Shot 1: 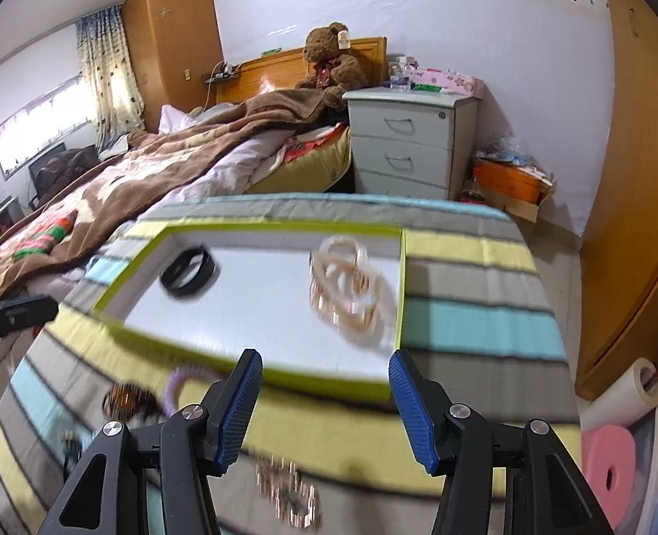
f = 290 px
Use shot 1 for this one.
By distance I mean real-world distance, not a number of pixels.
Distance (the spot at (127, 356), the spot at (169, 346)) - 7.3 cm.
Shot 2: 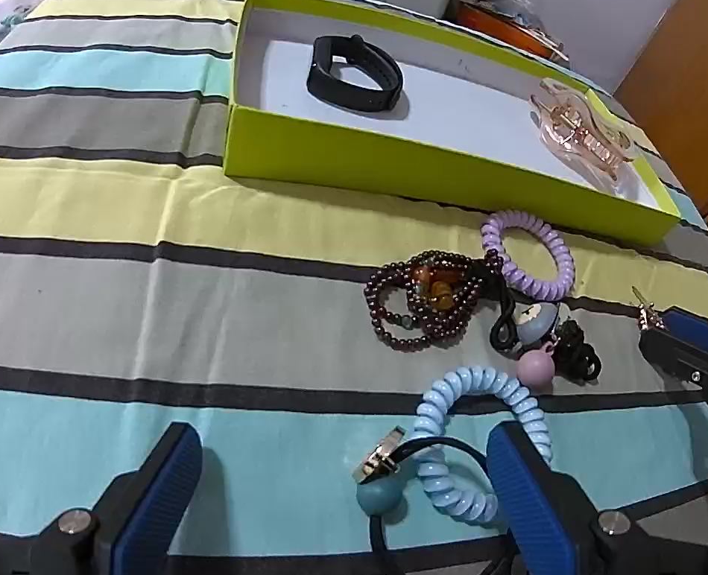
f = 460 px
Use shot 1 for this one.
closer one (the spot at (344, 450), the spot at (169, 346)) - The spot at (344, 450).
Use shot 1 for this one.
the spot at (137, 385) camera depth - 17.2 cm.
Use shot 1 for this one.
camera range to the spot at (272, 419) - 16.0 cm.
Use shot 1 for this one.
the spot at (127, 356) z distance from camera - 20.2 cm.
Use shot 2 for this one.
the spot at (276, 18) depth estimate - 25.5 cm.
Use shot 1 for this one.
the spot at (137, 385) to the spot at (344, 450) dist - 16.4 cm.
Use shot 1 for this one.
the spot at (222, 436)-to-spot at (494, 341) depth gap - 12.1 cm.
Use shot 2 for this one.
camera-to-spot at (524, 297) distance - 19.7 cm.
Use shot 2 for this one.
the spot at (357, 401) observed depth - 14.4 cm.
